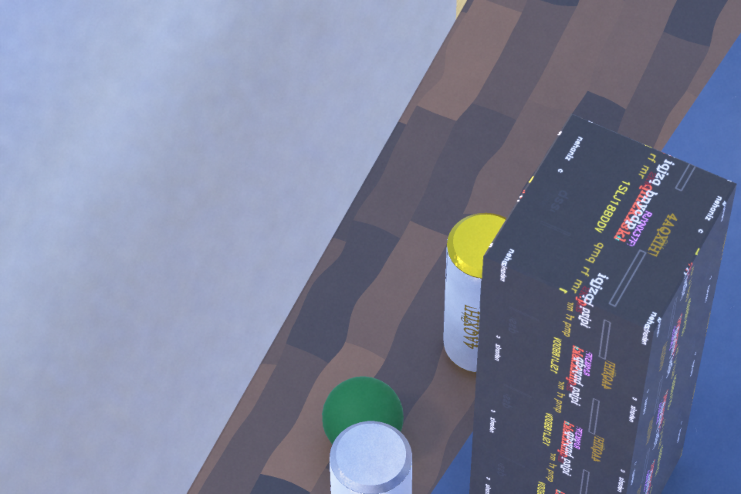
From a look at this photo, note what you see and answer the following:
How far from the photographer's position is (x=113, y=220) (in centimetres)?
204.9

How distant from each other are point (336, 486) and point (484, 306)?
730 millimetres

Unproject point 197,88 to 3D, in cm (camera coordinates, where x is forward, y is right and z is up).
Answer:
(212.4, -14.6, 13.3)

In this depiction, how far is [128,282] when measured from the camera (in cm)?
214.0

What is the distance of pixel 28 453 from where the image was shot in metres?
2.061

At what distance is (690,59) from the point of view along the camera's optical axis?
6.428ft

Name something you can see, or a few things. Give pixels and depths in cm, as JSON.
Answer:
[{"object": "ball", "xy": [360, 405], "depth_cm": 172.8}]

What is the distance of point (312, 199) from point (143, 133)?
0.560m

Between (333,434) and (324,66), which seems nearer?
(333,434)

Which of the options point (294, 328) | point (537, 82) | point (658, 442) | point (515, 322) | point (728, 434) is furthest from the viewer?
point (537, 82)

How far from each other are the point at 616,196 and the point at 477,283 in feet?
2.649

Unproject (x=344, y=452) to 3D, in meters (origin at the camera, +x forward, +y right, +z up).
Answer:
(1.619, -0.017, -0.132)

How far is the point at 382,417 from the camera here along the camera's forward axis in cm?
173.0

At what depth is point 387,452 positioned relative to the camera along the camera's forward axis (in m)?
1.619

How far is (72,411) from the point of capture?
6.973ft

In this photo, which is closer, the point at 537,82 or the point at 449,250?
the point at 449,250

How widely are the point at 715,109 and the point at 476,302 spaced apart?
57.0 centimetres

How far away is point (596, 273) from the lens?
87.9 cm
